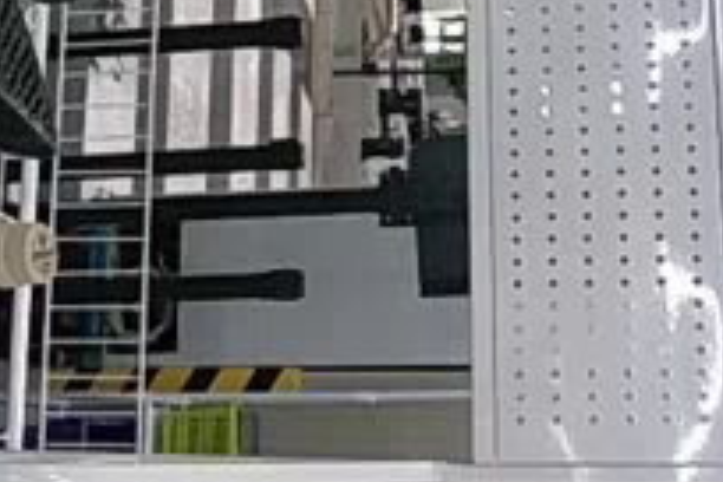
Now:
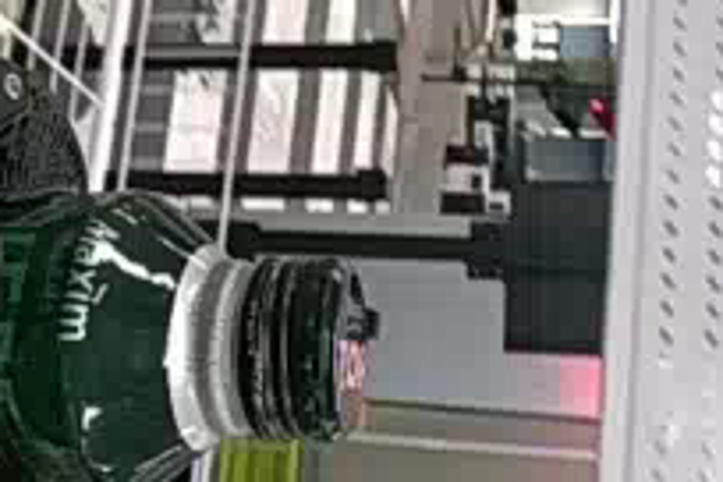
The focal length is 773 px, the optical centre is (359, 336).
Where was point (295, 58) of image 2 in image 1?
[204, 40]
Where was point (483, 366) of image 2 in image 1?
[406, 319]
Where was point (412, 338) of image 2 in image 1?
[338, 296]
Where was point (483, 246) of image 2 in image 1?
[393, 196]
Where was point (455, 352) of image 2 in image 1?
[379, 308]
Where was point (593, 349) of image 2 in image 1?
hidden
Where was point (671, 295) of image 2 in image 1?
[516, 142]
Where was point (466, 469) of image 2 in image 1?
[399, 422]
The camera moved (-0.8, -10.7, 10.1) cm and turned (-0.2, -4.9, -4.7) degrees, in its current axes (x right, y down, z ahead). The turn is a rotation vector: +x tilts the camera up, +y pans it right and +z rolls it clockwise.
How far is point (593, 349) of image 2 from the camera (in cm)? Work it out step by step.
Same point in image 1: hidden, so can't triangulate
Estimated depth ≈ 146.6 cm
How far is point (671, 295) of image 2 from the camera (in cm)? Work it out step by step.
Same point in image 1: (516, 142)
Lens distortion: small
Without the rotation = (516, 142) rotated by (0.2, 4.9, 4.7) degrees = (602, 151)
Shift in y = 151 − 295 = -144 px
Pixels from centre = 151 − 336 = -185 px
Depth = (focal length × move down − pixels from centre × move ahead) ÷ shift = (773 × (-10.7) − (-185) × 10.1) ÷ (-144) = (-8271.1 − (-1868.5)) ÷ (-144) = -6402.6 ÷ (-144) = 44.5 cm
